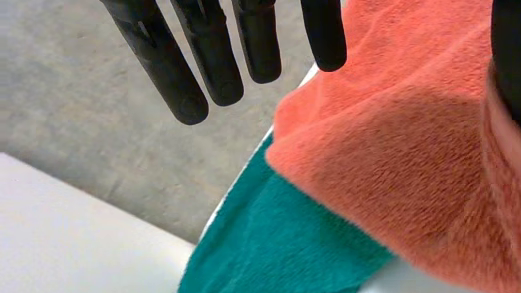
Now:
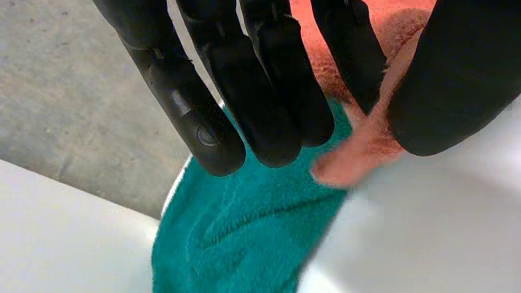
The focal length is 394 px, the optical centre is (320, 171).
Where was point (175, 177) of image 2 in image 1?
[216, 204]
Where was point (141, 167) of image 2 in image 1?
[184, 193]
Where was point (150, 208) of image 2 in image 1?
[189, 233]
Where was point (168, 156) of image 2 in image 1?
[210, 184]
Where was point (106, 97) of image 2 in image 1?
[156, 124]
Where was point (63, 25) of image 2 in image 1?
[122, 55]
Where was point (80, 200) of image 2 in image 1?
[122, 224]
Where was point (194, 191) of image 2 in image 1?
[222, 235]
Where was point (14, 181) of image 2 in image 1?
[64, 203]
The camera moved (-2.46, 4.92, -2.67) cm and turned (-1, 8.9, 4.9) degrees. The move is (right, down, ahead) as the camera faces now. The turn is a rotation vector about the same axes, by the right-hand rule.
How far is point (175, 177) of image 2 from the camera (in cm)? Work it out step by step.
Match in image 1: (216, 204)
Lens distortion: small
Without the rotation = (216, 204) rotated by (1, -8.9, -4.9) degrees = (151, 211)
Parallax in y = 211 - 177 = 34 px
Pixels from centre = 211 - 171 = 40 px
Depth = (focal length * move down - pixels from centre * move ahead) / parallax = (394 * 4.92 - 40 * (-2.67)) / 34 = (1938.48 - (-106.8)) / 34 = 2045.28 / 34 = 60.2 cm
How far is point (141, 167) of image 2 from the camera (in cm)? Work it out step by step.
Match in image 1: (184, 193)
Lens distortion: small
Without the rotation = (184, 193) rotated by (1, -8.9, -4.9) degrees = (114, 202)
Parallax in y = 202 - 167 = 35 px
Pixels from centre = 202 - 171 = 31 px
Depth = (focal length * move down - pixels from centre * move ahead) / parallax = (394 * 4.92 - 31 * (-2.67)) / 35 = (1938.48 - (-82.77)) / 35 = 2021.25 / 35 = 57.8 cm
